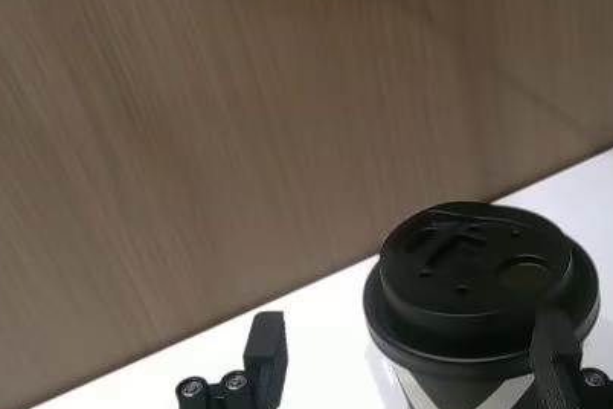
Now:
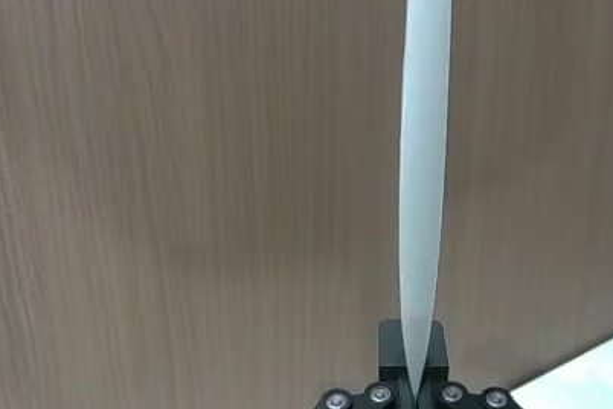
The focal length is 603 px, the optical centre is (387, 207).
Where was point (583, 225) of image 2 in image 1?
out of view
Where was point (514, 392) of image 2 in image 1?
out of view
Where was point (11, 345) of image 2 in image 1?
[119, 85]
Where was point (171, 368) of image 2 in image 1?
[266, 108]
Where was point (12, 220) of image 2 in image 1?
out of view
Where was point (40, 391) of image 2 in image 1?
[154, 128]
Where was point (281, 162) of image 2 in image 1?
out of view
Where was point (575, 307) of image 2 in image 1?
out of view
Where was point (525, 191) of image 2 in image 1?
out of view
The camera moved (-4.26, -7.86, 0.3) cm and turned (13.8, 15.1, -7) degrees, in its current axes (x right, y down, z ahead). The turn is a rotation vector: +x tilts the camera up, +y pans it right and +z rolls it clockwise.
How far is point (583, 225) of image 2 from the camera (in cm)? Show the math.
Same point in image 1: out of view, so can't triangulate
Depth by eye ≈ 54.6 cm
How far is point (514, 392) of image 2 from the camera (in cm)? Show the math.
Same point in image 1: out of view, so can't triangulate
Depth by eye ≈ 53.3 cm
